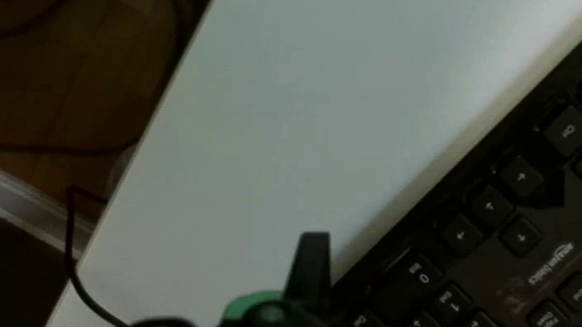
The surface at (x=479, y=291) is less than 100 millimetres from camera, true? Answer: no
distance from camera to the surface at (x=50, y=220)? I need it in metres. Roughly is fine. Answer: about 1.13 metres
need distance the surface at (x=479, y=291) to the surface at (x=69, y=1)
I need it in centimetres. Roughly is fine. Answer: about 103 centimetres
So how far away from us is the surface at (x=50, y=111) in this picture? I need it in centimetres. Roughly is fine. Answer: about 117 centimetres
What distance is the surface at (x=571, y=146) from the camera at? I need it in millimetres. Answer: about 259 millimetres
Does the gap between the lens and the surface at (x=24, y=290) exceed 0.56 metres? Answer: yes
